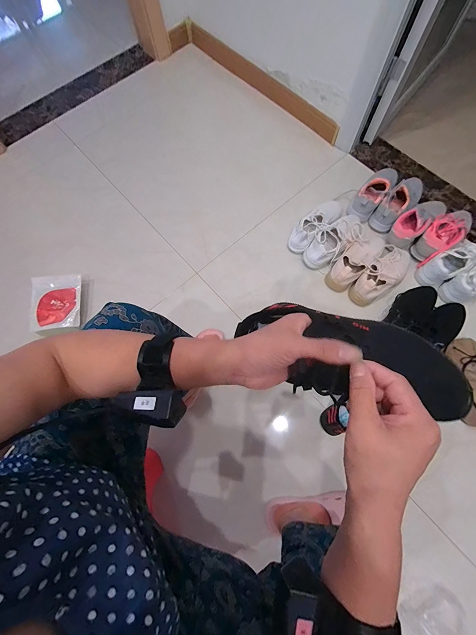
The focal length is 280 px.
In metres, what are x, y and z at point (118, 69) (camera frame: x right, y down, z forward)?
(-0.570, -1.184, 1.322)

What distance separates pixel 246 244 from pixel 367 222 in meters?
0.42

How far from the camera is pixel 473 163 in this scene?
1.08 meters

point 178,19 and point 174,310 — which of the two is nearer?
point 174,310

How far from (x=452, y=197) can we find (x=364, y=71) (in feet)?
1.69

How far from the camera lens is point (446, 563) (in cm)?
65.3

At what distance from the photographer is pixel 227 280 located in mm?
926

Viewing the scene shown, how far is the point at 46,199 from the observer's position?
105.7 centimetres

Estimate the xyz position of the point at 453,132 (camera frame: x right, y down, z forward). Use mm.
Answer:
(898, -769, 1152)

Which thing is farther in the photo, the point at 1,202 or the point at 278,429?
the point at 1,202

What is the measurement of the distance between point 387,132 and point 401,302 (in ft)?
2.52

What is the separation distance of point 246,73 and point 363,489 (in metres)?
1.59

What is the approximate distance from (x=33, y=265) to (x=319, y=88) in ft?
4.14

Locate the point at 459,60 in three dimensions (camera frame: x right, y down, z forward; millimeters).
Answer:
(982, -1139, 1226)

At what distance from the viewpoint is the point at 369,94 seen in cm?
88.0

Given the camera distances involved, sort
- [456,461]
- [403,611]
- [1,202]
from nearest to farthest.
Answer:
[403,611] < [456,461] < [1,202]

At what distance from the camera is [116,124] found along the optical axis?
3.802 ft

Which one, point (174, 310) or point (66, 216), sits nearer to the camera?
point (174, 310)

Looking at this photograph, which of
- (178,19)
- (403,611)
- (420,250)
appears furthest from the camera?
(178,19)

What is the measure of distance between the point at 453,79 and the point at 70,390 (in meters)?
1.84

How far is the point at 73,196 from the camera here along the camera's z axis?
1.07 m

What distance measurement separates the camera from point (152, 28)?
1.20 m

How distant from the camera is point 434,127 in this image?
3.822 feet
